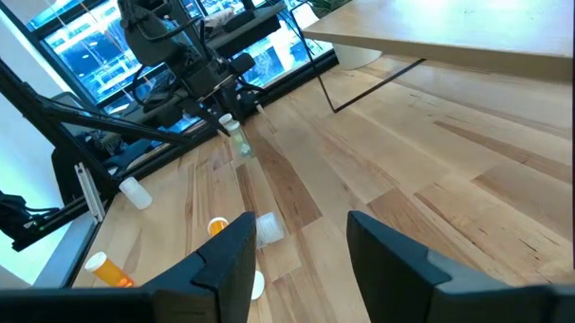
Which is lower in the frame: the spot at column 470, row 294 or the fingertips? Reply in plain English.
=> In the frame, the spot at column 470, row 294 appears lower than the fingertips.
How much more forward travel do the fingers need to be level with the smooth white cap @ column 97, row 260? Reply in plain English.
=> 8.8 in in the pointing direction.
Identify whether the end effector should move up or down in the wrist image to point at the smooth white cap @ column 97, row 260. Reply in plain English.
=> Head down to aim at the smooth white cap @ column 97, row 260.
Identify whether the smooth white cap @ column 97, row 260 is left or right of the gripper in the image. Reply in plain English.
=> Looks like left.
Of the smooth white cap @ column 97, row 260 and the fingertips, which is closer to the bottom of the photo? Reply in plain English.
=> The smooth white cap @ column 97, row 260 is closer to the bottom edge than the fingertips.
